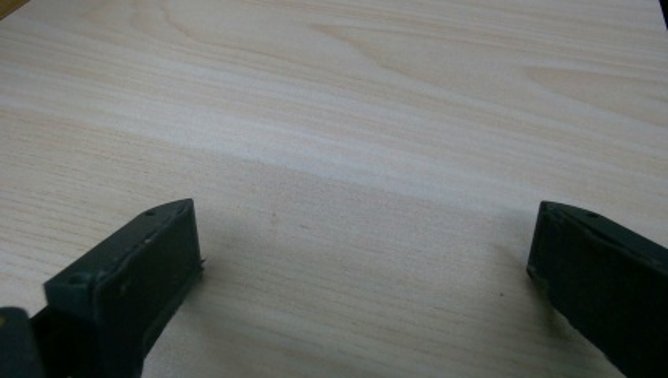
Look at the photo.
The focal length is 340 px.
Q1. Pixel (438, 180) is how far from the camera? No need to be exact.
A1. 15 centimetres

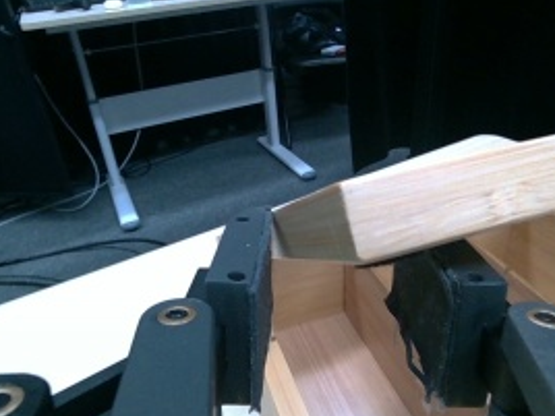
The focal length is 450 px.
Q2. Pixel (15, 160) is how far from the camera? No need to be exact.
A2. 183 centimetres

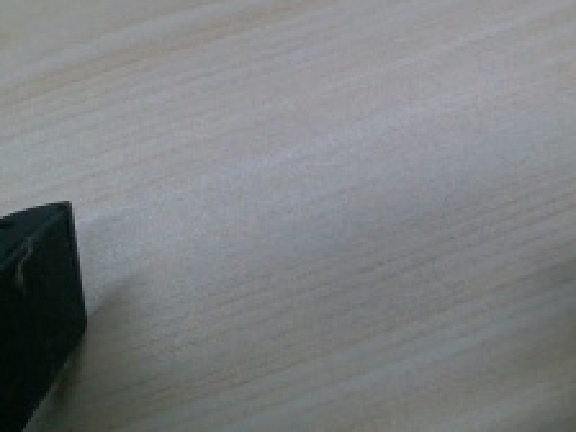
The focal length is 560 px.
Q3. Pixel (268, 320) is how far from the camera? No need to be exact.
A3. 11 centimetres

